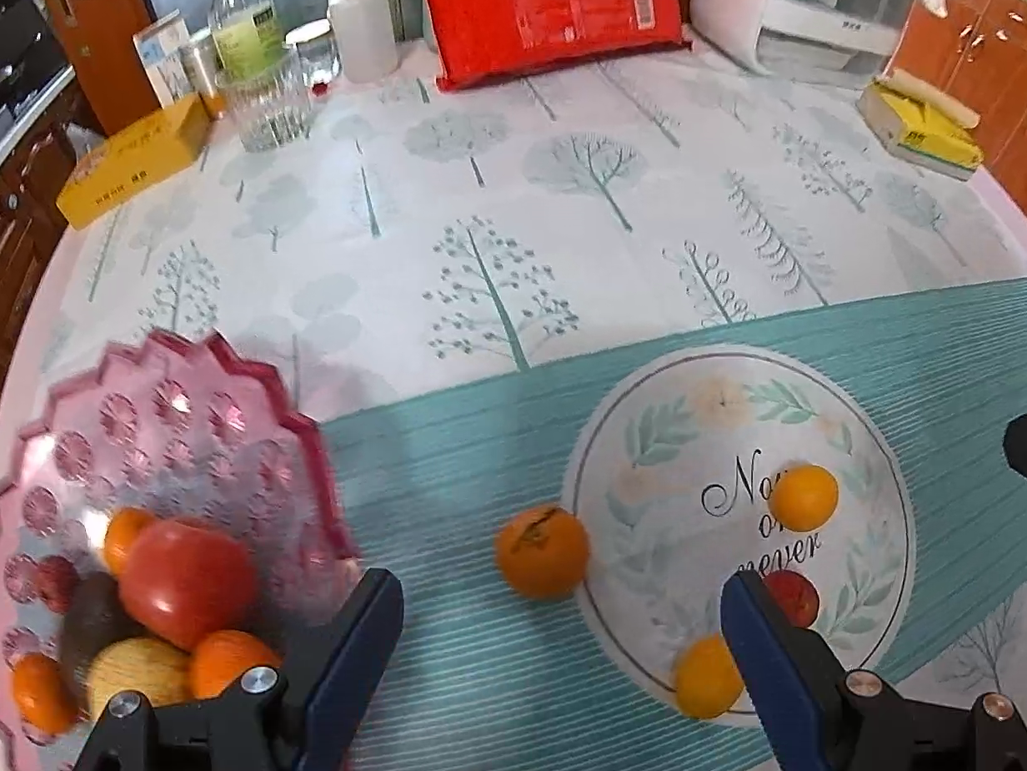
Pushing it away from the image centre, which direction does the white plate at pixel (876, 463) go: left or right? Right
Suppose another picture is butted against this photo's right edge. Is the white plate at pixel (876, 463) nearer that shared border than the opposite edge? Yes
